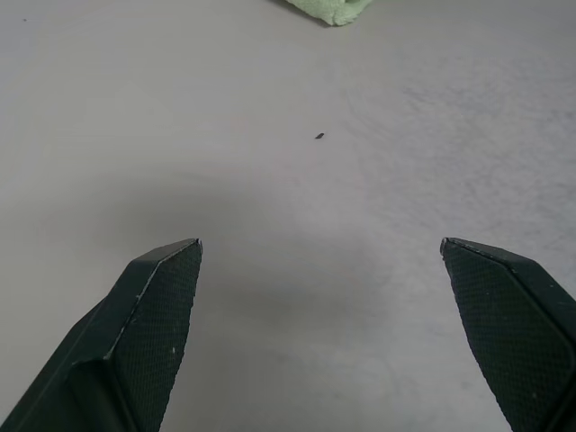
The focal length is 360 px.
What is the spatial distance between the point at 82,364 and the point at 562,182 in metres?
0.227

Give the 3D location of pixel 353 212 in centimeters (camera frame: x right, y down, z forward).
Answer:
(3.3, -0.2, 18.1)

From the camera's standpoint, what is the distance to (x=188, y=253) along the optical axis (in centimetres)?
9.5

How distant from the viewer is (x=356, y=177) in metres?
0.192

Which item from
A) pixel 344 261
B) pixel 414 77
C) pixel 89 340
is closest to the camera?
pixel 89 340

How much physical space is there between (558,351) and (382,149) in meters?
0.157

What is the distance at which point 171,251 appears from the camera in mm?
87

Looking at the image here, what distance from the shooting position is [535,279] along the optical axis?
70mm

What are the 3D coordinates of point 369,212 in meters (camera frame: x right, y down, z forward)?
(0.041, -0.002, 0.181)

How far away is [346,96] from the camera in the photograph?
0.225 metres

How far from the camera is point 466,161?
0.196 metres

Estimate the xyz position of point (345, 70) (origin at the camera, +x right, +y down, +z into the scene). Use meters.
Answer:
(0.038, -0.099, 0.238)

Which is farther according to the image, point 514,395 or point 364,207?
point 364,207

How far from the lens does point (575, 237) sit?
0.565ft

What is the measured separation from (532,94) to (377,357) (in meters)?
0.195

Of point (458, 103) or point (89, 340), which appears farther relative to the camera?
point (458, 103)

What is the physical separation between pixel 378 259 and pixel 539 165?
0.365ft

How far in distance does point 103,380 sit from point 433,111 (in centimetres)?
21.9

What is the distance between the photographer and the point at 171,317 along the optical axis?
0.259 feet

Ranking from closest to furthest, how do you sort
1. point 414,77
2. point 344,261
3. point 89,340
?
point 89,340 < point 344,261 < point 414,77

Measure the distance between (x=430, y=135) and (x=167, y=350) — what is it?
187 millimetres

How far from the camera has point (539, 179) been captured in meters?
0.189

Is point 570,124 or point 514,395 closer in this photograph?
point 514,395
